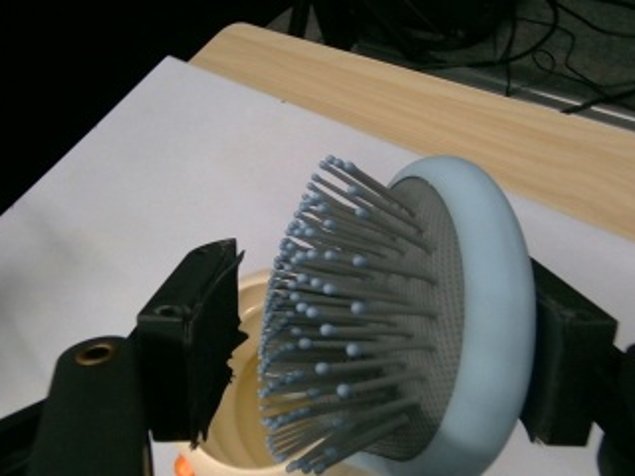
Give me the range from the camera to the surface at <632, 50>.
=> 1.151 meters
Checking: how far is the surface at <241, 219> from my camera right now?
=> 0.357 meters
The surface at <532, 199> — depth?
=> 0.311 meters
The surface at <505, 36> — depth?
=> 1.312 meters
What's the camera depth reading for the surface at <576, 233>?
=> 0.271 meters
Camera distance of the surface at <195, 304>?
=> 0.074 meters
